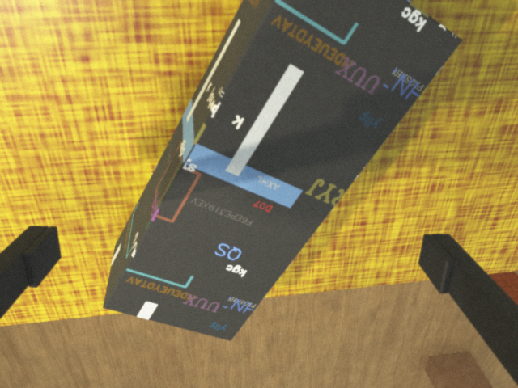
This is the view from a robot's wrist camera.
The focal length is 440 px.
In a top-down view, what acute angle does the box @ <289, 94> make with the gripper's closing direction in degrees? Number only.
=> 62
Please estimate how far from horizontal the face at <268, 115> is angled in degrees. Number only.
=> 0
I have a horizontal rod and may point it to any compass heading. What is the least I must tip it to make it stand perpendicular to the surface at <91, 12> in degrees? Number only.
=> 90
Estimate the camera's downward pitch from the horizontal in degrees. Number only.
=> 56
